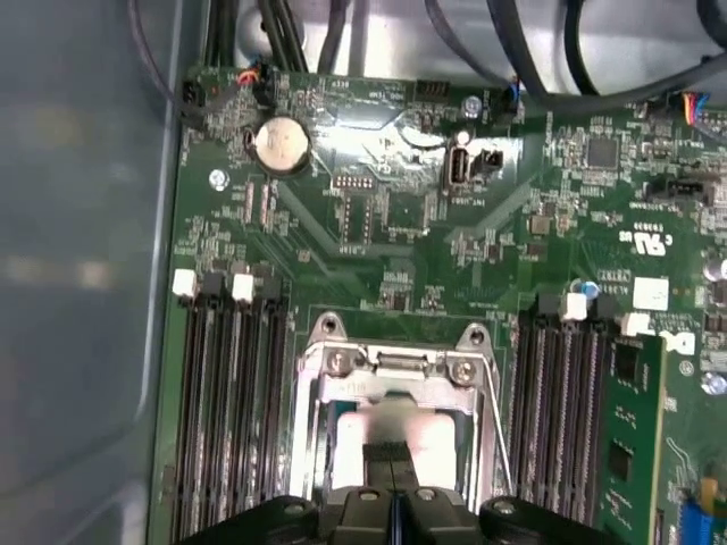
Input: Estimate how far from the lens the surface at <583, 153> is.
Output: approximately 17.3 cm
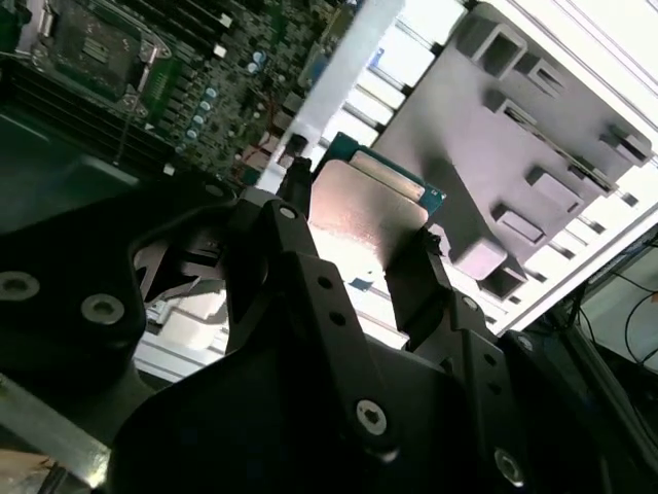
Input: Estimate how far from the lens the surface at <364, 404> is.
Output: approximately 6.3 cm
